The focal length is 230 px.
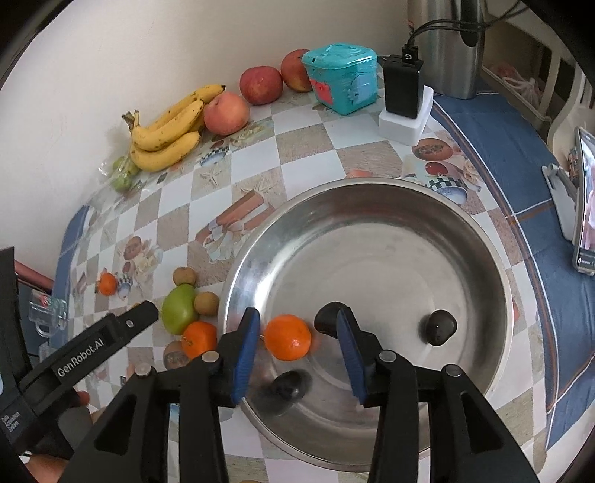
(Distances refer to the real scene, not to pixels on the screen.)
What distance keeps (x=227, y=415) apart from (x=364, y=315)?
16.2 centimetres

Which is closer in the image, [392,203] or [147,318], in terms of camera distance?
[147,318]

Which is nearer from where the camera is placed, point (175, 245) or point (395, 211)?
point (395, 211)

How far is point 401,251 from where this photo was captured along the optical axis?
18.4 cm

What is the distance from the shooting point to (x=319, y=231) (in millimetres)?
207

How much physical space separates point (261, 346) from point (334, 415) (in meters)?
0.09

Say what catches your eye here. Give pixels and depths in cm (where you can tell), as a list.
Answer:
- steel bowl (495, 297)
- orange (287, 337): 15.8 cm

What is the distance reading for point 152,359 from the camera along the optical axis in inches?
8.62

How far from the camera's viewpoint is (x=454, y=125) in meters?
0.21

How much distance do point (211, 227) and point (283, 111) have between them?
21.1cm

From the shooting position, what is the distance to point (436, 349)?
14.8 centimetres

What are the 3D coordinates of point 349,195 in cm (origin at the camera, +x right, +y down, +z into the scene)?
(4.6, -5.2, 19.0)

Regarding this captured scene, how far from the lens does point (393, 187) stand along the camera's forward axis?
0.569 feet

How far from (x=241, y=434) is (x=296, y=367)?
0.09m

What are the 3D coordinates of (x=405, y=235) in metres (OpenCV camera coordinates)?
(0.096, -0.018, 0.185)

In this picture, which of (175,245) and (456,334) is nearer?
(456,334)

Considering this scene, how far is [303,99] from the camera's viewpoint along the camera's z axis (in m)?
0.30

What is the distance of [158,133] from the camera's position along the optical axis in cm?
29.1
